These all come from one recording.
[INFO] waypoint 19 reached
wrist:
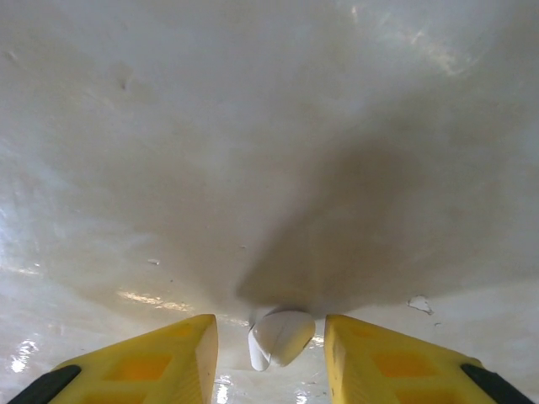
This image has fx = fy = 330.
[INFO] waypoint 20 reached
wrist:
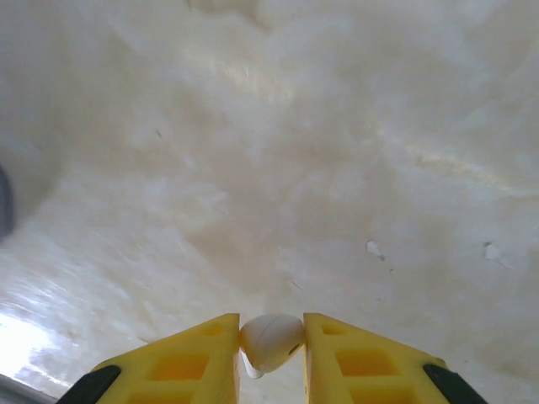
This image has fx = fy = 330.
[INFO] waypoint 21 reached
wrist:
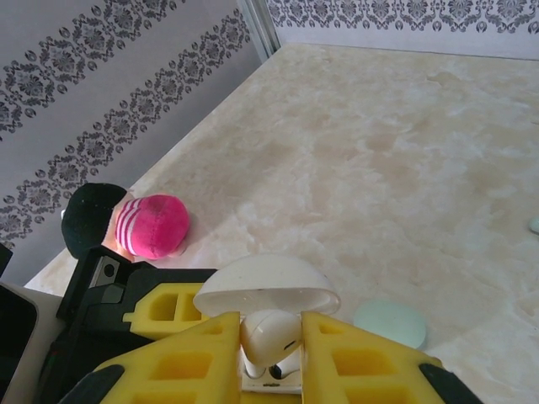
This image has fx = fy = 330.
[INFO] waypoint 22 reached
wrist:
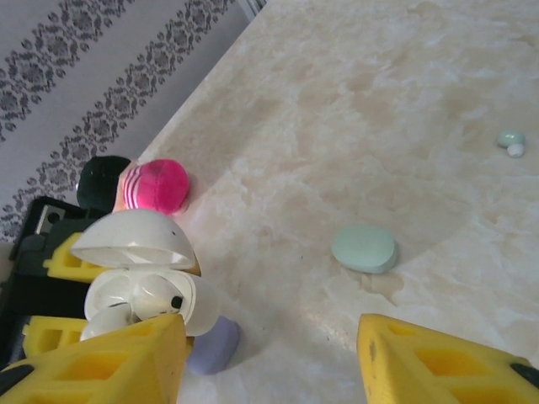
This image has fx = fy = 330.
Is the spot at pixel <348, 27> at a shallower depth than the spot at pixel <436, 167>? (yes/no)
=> No.
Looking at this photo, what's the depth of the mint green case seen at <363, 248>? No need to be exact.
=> 12 inches.
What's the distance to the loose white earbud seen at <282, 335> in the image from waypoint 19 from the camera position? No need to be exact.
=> 4 inches.
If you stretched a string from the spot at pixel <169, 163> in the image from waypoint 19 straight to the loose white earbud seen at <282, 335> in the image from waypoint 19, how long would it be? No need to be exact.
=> 2 inches.
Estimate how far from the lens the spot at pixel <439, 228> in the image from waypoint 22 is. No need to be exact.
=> 12 inches.
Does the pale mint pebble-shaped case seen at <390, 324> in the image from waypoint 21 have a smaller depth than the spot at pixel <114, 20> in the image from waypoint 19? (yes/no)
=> No.
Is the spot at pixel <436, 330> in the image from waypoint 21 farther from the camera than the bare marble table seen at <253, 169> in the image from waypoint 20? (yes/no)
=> Yes.
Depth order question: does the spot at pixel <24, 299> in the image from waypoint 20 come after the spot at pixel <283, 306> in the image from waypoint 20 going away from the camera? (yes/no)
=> Yes.
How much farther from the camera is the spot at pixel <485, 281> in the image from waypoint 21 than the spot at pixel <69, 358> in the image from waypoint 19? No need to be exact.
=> 7 inches.
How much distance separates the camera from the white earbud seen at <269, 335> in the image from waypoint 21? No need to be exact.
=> 3 inches.
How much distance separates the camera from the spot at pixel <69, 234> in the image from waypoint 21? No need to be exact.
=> 17 inches.
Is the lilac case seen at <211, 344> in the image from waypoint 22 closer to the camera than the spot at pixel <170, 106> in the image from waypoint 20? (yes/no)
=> No.
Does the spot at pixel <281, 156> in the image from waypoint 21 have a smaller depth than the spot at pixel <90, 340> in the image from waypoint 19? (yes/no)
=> No.
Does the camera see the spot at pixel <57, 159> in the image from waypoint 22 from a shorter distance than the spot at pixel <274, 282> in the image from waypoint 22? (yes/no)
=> No.
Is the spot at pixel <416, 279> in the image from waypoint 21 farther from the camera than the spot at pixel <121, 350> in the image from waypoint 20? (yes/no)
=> Yes.
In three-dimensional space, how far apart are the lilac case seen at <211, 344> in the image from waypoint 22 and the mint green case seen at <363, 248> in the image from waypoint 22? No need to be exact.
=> 7 inches.
